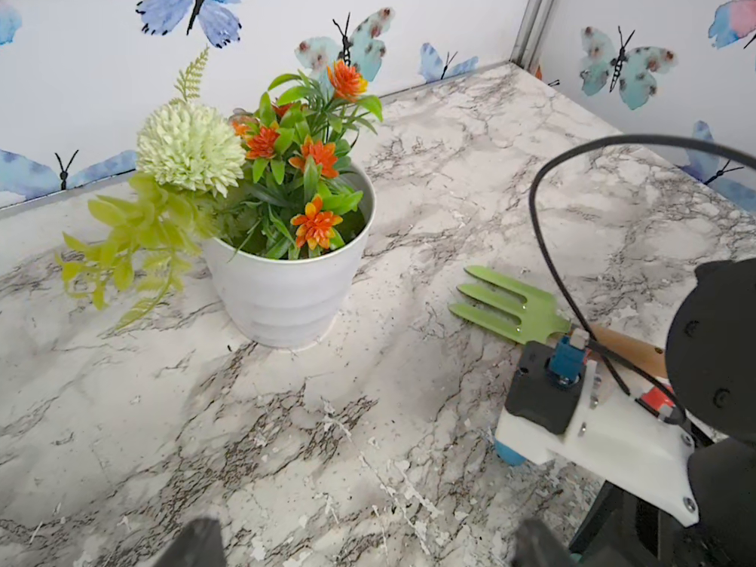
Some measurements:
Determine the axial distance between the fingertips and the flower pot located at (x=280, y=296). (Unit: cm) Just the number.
23.1
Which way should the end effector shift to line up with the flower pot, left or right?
left
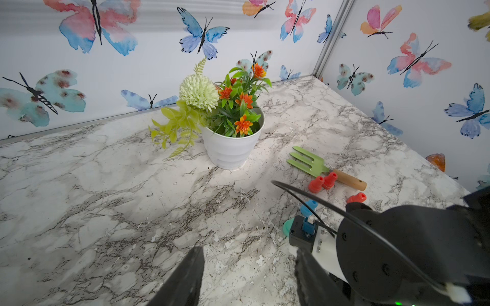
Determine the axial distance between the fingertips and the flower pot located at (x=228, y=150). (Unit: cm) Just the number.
22.6
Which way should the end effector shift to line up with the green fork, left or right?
right
